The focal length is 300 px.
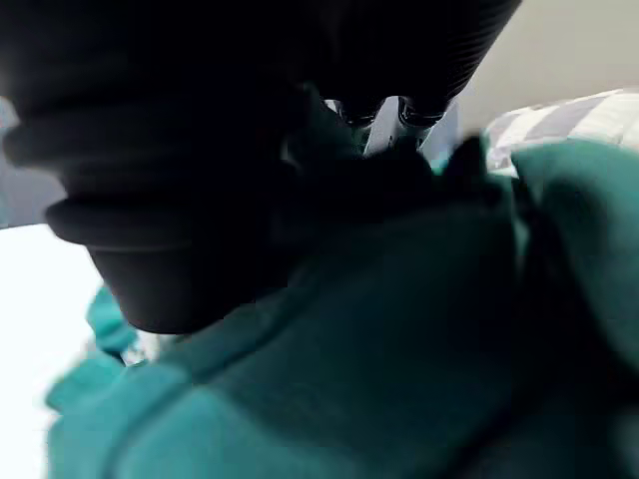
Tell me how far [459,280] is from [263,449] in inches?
1.83

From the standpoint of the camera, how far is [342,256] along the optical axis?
63mm

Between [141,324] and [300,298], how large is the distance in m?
0.034

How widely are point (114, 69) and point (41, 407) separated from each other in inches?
8.62

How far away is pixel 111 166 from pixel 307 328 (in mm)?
42

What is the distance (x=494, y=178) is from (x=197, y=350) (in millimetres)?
72

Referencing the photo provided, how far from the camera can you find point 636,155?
0.178ft

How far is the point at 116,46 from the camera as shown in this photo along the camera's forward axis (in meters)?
0.036

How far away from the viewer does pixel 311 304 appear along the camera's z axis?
60 millimetres

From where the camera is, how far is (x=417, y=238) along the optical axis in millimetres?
62

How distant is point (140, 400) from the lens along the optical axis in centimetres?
5.6

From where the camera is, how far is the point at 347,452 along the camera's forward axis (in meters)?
0.048

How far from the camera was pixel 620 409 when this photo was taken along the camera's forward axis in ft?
0.147

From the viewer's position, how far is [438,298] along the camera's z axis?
0.058 m

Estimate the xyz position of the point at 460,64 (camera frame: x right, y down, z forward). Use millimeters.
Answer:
(31, -39, 62)

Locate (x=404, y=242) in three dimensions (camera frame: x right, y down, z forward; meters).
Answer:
(0.019, -0.002, 0.062)

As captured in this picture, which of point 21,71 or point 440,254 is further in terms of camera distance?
point 440,254

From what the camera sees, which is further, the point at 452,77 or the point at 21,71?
the point at 452,77

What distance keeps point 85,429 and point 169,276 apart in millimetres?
33

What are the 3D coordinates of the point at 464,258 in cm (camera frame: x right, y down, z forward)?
(3.1, 0.1, 6.0)

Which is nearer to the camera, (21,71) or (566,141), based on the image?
(21,71)
